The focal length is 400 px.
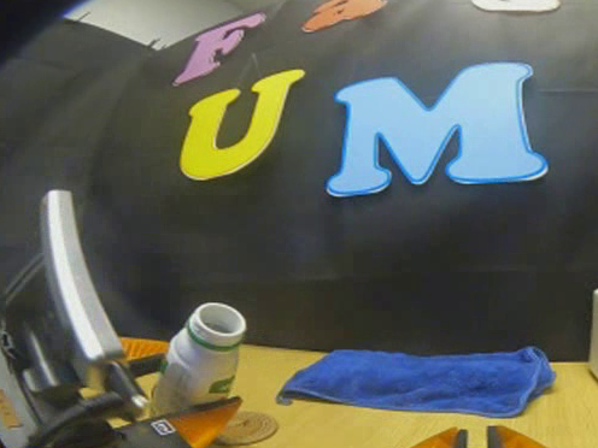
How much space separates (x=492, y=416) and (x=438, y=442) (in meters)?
0.31

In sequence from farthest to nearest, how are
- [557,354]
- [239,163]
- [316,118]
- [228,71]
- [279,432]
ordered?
[228,71] > [239,163] > [316,118] > [557,354] > [279,432]

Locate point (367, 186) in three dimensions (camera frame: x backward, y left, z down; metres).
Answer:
(-0.660, -0.111, -0.073)

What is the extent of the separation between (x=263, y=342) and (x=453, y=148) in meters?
0.55

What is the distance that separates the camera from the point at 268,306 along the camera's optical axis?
776mm

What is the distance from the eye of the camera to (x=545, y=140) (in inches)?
19.80

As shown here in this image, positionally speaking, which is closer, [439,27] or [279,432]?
[279,432]

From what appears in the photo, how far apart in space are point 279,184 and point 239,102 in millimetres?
283

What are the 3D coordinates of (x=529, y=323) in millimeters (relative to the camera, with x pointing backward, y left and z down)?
(-500, -341, 160)

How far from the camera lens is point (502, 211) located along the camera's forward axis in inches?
20.89

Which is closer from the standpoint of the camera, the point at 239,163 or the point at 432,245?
the point at 432,245

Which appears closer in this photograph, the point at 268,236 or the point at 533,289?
the point at 533,289

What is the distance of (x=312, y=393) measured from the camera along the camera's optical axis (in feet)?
1.49

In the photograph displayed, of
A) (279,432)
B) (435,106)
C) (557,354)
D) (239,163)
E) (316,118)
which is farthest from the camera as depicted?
(239,163)

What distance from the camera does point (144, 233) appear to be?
0.93 meters

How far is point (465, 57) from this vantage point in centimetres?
60.5

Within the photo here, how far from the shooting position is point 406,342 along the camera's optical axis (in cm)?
61.4

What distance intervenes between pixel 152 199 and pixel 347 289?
0.58 m

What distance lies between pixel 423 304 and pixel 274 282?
0.983 feet

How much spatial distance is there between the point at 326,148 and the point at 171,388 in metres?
0.56

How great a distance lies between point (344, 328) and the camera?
680 mm

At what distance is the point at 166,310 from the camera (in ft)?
2.96

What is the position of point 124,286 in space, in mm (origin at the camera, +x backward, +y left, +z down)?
(-905, 441, 135)
